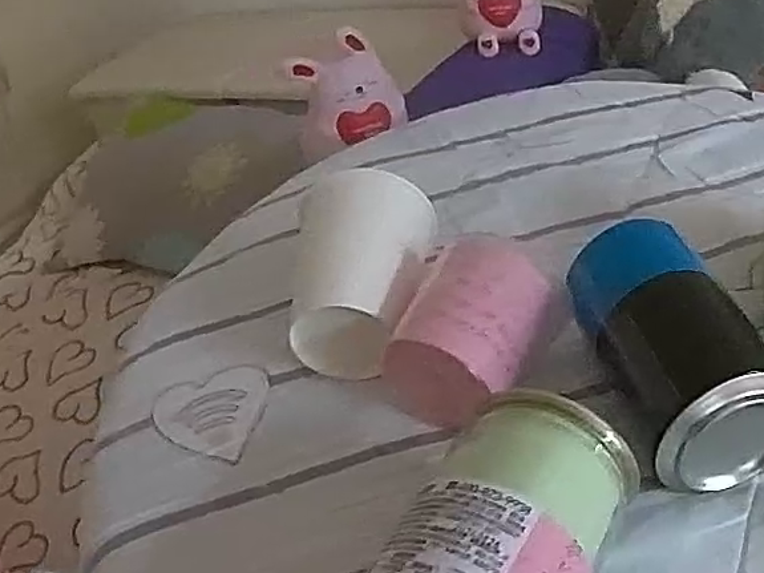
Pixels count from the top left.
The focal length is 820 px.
Could you tell me the width of the pink cup at 473,322?
[A] 0.011 m [B] 0.025 m [C] 0.053 m

[C]

real length of the pink cup at 473,322?
[A] 0.046 m [B] 0.085 m

[B]

Distance of the grey plush cat at 731,9 from the lens?
[A] 0.921 m [B] 1.931 m [C] 4.048 m

[A]

